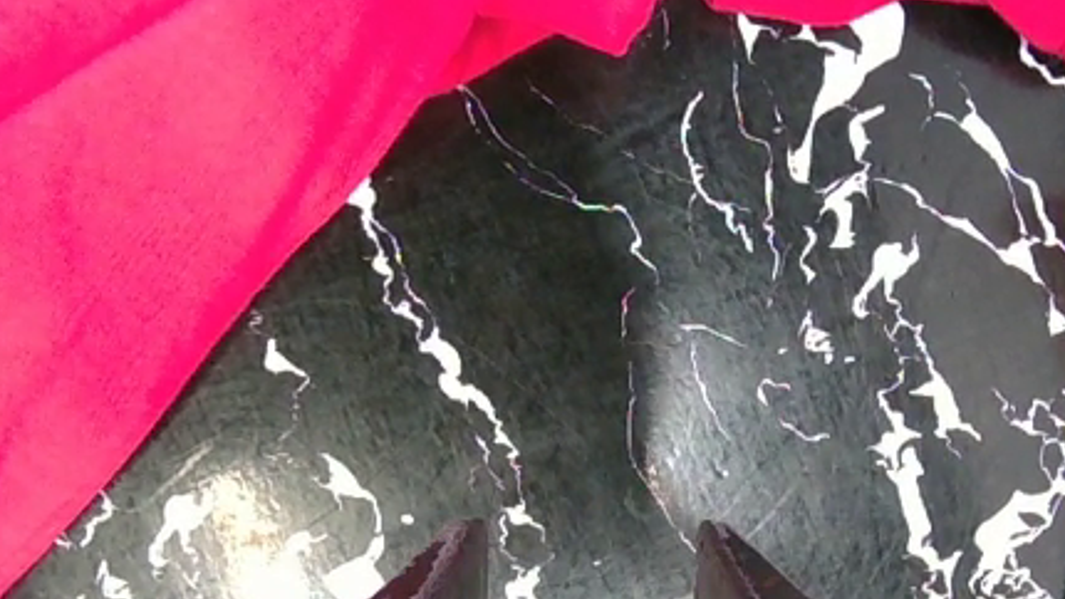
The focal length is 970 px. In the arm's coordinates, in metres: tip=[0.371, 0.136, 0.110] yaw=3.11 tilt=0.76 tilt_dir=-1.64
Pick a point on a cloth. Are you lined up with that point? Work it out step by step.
Cloth: at (110, 50)
Spot straight below the gripper: (578, 452)
Error right in the image ~ -0.100 m
Error up in the image ~ 0.093 m
Image right, in the arm's axes = (cos(yaw), sin(yaw)) = (cos(3.11), sin(3.11)) = (-1.000, 0.032)
Image up, in the arm's axes = (-sin(yaw), cos(yaw)) = (-0.032, -1.000)
Move = error right * image right + error up * image up = -0.100 * (-1.000, 0.032) + 0.093 * (-0.032, -1.000) = (0.097, -0.096) m
Target = tip + move = (0.371, 0.136) + (0.097, -0.096) = (0.468, 0.040) m
Distance to move = sqrt(0.097**2 + (-0.096)**2) = 0.136 m
Lined up (within 0.02 m)? 0.136 >= 0.02, so no
